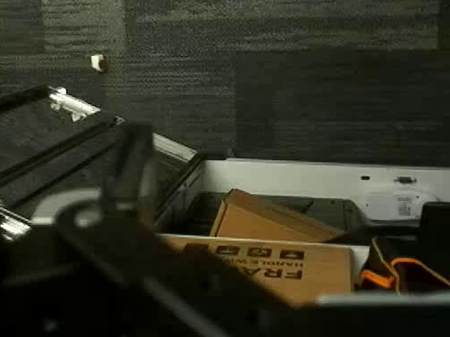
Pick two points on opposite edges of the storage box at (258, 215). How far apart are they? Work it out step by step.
Real size ≈ 19.0 cm
Edges: (218, 212), (321, 222)
Size in the image = √((321 − 218)² + (222 − 212)²) = 103 px
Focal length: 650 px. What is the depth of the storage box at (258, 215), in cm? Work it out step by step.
Depth = focal length × real size / size in the image = 650 × 19.0 / 103 = 119.9 cm
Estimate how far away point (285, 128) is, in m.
1.507
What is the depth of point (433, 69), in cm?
142.3
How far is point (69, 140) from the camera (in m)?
1.218
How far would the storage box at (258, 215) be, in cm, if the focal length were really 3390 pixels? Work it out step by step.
Depth = focal length × real size / size in the image = 3390 × 19.0 / 103 = 625.3 cm
